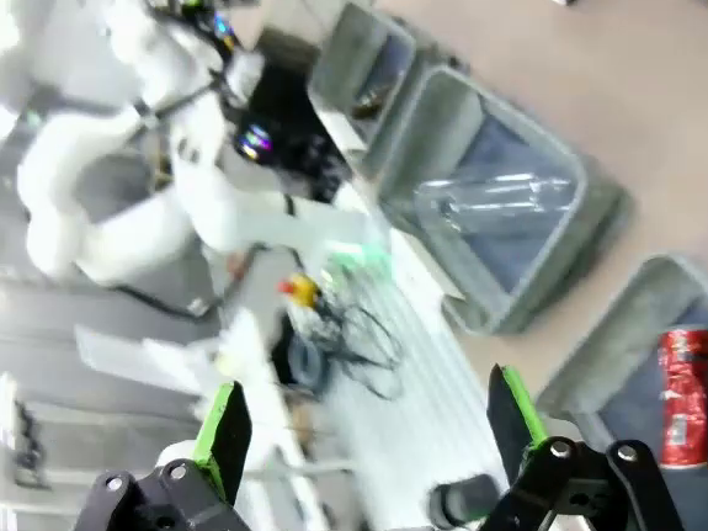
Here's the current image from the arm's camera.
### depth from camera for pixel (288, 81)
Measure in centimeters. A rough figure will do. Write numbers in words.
One hundred ninety-four centimetres.

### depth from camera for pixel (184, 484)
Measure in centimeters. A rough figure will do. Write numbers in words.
Nine centimetres.

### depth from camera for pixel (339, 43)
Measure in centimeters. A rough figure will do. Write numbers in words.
Eighty-one centimetres.

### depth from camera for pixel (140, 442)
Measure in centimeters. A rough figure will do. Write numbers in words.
Two hundred ninety-five centimetres.

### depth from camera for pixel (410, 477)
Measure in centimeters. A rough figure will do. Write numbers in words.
Eighty-one centimetres.

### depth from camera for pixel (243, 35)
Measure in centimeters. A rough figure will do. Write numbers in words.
One hundred sixty-nine centimetres.

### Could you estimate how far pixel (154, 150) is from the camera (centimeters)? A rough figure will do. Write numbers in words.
Five hundred centimetres.

